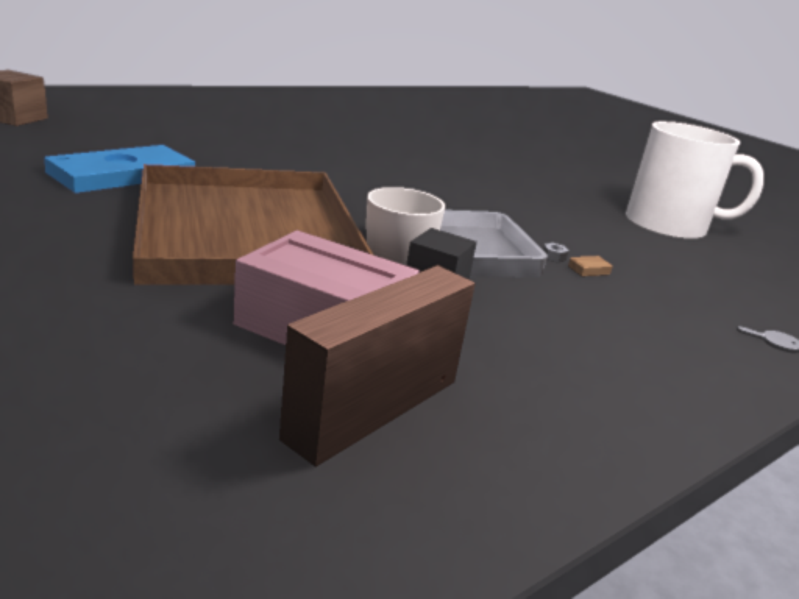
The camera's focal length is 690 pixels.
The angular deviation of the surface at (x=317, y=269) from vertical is 83°.
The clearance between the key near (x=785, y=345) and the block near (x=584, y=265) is 0.113 meters.
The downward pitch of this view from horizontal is 27°.
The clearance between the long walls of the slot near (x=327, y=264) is 0.034 meters.
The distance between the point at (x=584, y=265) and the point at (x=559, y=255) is 0.029 meters.
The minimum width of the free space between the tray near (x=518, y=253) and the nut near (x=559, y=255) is 0.016 meters.
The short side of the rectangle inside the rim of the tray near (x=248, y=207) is 0.167 meters.
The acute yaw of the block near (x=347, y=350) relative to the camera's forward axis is 36°.
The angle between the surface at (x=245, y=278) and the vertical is 0°.
